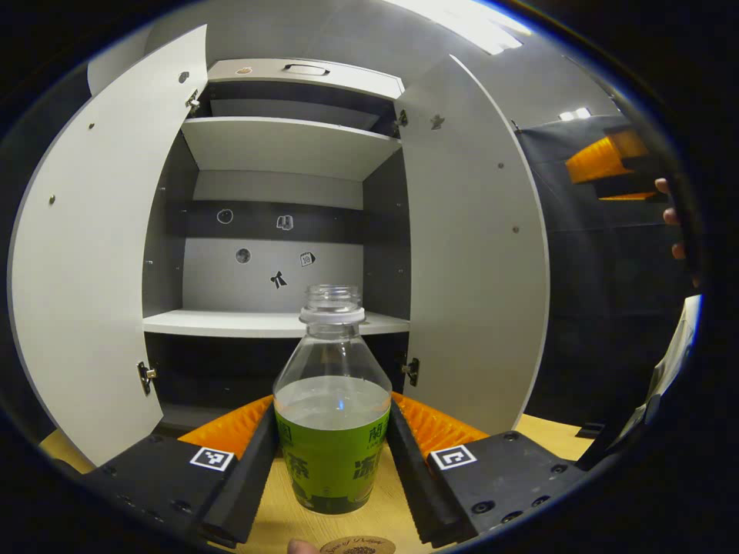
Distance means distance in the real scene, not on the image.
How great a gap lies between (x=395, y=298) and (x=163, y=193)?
554 millimetres

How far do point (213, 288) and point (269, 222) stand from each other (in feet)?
0.843

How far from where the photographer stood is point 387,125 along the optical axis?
21.45 inches

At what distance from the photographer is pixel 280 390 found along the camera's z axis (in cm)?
10.4

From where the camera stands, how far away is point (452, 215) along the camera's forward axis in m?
0.364

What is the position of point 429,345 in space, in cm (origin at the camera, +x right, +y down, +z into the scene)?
(10.5, 13.0, 39.8)

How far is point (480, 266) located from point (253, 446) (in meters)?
0.327

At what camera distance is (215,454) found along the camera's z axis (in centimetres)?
5.6

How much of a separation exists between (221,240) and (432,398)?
64.2cm

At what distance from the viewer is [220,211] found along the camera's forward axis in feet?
1.847

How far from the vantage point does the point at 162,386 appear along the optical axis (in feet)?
0.965

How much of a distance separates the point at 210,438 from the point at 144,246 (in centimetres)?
37.0

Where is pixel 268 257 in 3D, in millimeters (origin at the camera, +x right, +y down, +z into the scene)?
(-269, -61, 615)

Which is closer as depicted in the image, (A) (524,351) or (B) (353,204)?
(A) (524,351)

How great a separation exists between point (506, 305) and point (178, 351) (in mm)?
660

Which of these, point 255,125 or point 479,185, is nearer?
point 479,185

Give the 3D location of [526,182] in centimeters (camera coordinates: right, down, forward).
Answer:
(19.5, -12.6, 23.2)

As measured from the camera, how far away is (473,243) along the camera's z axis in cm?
32.5

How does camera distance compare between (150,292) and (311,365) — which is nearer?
(311,365)

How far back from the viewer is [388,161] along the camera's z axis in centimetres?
58.7

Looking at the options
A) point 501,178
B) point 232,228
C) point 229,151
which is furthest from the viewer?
point 232,228

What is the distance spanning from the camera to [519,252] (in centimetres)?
25.3

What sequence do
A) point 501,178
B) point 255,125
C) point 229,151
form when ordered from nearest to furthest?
1. point 501,178
2. point 255,125
3. point 229,151
